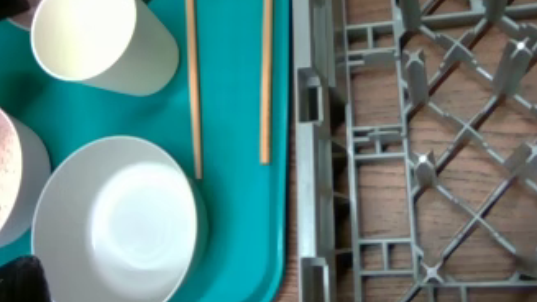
Exercise: find the lateral displacement from the fingertips to the white bowl at pixel <120, 219>. Give it in cm. Round it. left 13
After going 40 cm forward, am I still short of the white bowl at pixel <120, 219>? no
